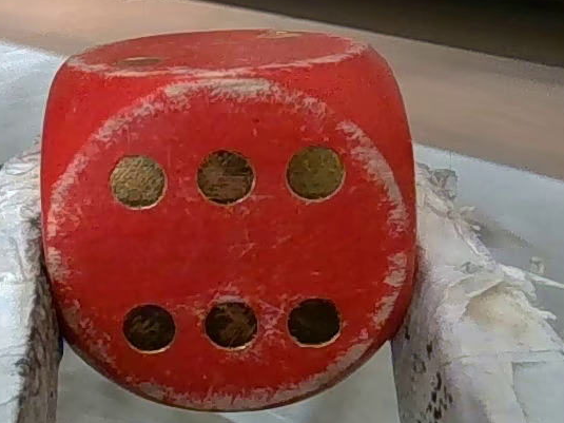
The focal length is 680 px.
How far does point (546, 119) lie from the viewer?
121.7 centimetres

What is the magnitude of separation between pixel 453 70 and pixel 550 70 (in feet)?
0.544

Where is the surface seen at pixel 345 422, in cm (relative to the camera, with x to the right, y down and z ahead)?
(6.8, 24.3, 80.5)

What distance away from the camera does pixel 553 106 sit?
1.245m

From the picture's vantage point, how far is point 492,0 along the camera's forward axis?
58.29 inches

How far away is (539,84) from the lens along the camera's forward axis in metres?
1.289

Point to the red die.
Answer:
(228, 217)

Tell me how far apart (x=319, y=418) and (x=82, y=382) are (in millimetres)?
288

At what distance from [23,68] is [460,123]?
85.0cm

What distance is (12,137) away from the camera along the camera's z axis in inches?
46.14

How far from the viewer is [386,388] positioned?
83.8 cm

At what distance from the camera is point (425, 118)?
122.1 cm

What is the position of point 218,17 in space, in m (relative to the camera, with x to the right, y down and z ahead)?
(-0.142, -0.420, 1.462)

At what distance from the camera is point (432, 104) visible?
1.246 metres
